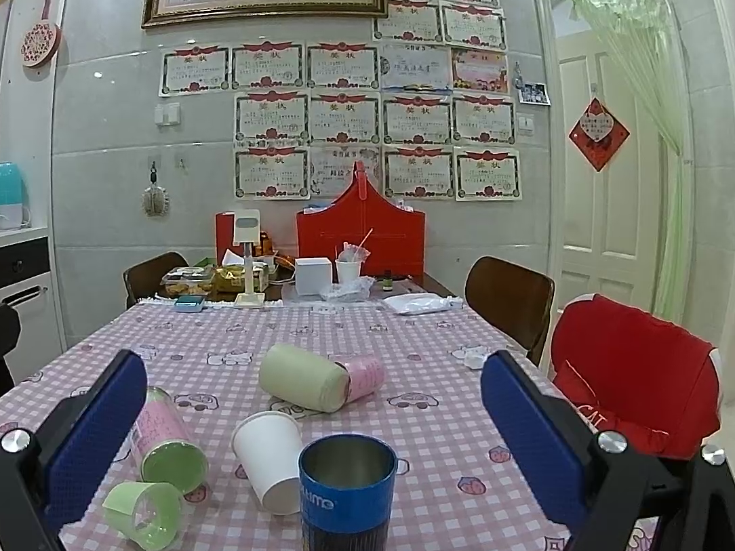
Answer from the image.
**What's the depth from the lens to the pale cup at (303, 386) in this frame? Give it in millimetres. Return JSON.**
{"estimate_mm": 497}

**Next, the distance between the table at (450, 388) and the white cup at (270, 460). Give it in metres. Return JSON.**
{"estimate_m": 0.331}

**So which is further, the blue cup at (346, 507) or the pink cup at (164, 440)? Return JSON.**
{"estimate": "pink cup"}

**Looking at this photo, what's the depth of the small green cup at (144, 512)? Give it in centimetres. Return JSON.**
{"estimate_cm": 25.8}

